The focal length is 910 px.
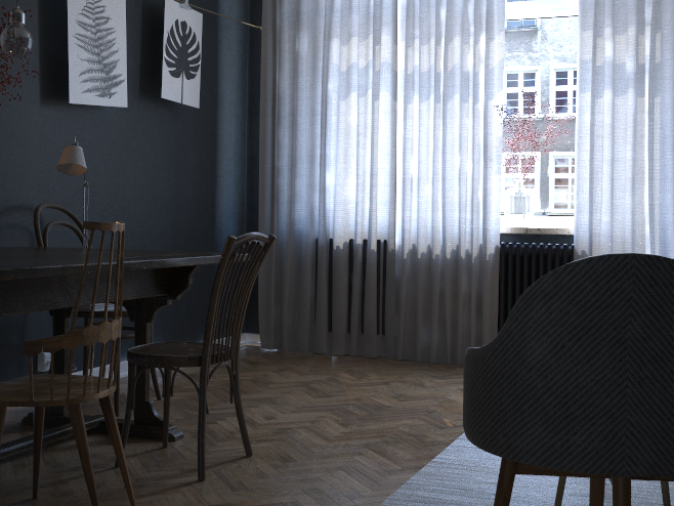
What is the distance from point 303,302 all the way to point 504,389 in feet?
12.9

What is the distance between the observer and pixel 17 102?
417cm

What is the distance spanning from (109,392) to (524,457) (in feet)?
4.09

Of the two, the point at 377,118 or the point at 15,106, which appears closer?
the point at 15,106

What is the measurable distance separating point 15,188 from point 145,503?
6.43ft

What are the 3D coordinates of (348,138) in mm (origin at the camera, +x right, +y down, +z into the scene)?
(75, -726, 5751)

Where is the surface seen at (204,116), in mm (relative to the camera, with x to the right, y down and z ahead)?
(-829, -856, 5681)

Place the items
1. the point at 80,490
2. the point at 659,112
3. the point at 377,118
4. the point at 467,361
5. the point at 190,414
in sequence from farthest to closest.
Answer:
the point at 377,118
the point at 659,112
the point at 190,414
the point at 80,490
the point at 467,361

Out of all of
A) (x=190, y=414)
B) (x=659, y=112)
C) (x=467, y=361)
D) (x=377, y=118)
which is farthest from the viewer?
(x=377, y=118)

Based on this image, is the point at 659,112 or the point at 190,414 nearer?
the point at 190,414

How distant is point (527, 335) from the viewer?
1.90 m

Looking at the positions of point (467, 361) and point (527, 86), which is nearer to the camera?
point (467, 361)

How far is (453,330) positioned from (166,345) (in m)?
2.55

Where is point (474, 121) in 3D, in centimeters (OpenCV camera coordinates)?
(82, -78, 536)

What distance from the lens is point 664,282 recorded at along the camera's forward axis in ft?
5.83

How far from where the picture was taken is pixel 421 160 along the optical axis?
5.51 m

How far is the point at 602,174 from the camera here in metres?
5.14

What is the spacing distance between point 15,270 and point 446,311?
3415 millimetres

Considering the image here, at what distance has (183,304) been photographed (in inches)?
218

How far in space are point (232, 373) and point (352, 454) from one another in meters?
0.55

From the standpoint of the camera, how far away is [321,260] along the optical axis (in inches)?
229

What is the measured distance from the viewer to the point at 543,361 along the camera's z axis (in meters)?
1.88

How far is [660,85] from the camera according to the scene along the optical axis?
4.98m
